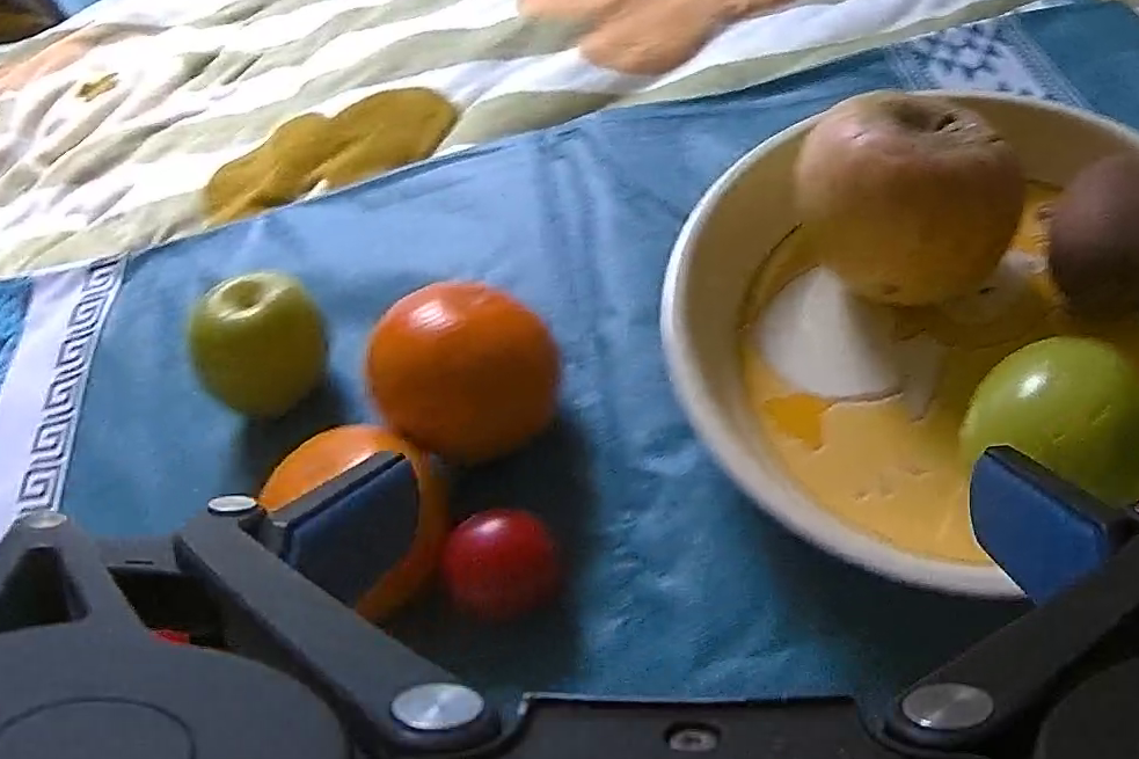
On the horizontal interval spanning the centers of the green apple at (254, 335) and the red cherry tomato at (498, 564), which end, right or left, is the red cherry tomato at (498, 564) at?
Answer:
Right.
After rotating the image 180 degrees, would the large orange at (460, 360) be shown lower than the red cherry tomato at (498, 564)?
Answer:
Yes.
If the green apple were pushed straight toward the red cherry tomato at (498, 564), which way would it move from the camera's view, left or right?
Answer:
Right.
